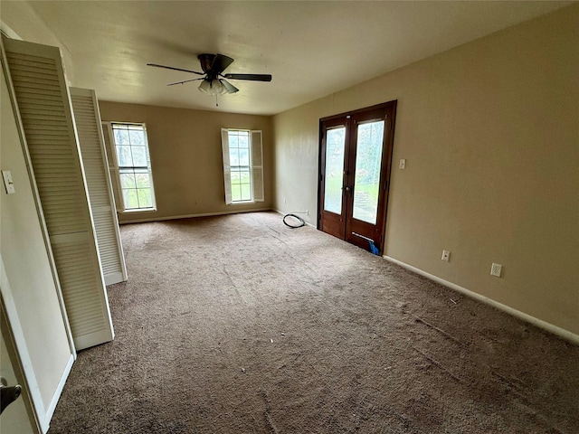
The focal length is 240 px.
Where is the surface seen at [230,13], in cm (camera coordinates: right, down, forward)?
(-46, -157, 186)

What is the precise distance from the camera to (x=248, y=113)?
5855 mm

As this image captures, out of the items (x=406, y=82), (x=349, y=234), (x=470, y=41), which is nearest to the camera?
(x=470, y=41)

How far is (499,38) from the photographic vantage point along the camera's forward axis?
2.04 metres

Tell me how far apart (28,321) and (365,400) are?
1832 millimetres

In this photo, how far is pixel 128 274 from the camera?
116 inches

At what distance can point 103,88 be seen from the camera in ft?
12.4

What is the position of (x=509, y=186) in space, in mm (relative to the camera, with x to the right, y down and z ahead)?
(1908, -262, 2102)

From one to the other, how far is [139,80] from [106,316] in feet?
10.5

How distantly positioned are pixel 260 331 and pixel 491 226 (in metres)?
2.30

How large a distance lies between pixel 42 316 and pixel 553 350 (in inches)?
132

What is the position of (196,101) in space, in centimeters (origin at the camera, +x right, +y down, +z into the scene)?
(-178, -221, 466)

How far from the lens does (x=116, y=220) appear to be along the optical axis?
2605 millimetres

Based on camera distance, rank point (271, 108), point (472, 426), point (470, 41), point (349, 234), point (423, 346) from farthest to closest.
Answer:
1. point (271, 108)
2. point (349, 234)
3. point (470, 41)
4. point (423, 346)
5. point (472, 426)

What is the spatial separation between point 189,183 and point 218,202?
808 mm

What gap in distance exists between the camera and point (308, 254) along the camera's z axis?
359cm

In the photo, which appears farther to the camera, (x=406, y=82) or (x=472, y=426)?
(x=406, y=82)

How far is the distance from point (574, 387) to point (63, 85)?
3620 millimetres

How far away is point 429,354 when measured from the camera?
1.74 metres

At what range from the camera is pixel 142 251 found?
3666 mm

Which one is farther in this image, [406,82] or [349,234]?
[349,234]

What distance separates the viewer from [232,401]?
1392mm

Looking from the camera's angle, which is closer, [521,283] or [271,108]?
[521,283]
